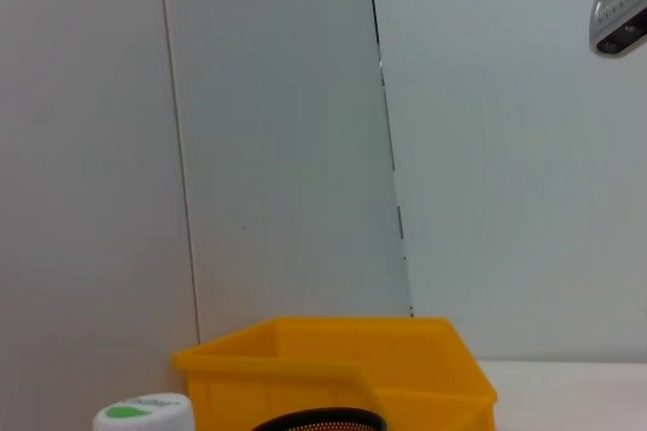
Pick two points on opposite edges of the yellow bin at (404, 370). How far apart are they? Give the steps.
Actual size: about 24.2 cm
Edges: (185, 374), (482, 374)
Size in the image = 482 - 185 = 297 px
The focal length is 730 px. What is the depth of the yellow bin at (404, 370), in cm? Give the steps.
Depth = focal length * actual size / size in the image = 730 * 24.2 / 297 = 59.5 cm
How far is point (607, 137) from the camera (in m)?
0.89
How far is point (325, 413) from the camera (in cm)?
46.2
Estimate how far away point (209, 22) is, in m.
0.72
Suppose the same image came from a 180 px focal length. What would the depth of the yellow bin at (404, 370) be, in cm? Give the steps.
Depth = focal length * actual size / size in the image = 180 * 24.2 / 297 = 14.7 cm
